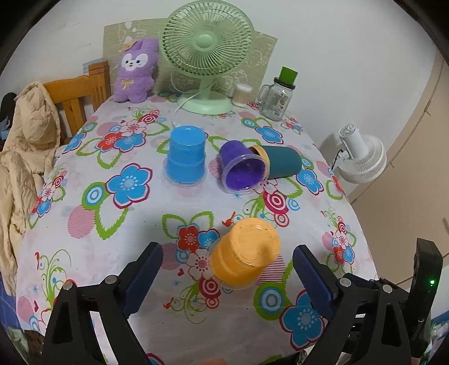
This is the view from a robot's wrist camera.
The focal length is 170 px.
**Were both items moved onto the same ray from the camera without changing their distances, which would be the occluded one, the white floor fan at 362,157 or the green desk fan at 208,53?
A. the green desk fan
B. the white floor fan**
B. the white floor fan

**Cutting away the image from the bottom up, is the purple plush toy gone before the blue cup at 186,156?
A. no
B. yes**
A. no

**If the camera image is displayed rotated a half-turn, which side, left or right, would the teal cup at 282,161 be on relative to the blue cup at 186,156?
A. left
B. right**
A. left

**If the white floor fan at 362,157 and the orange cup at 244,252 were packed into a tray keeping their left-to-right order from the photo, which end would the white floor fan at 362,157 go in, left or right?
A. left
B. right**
B. right

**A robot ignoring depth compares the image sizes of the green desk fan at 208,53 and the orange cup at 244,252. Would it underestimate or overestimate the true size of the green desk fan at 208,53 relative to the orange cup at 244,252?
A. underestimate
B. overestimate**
A. underestimate

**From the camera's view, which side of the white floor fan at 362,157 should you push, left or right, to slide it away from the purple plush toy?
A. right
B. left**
B. left

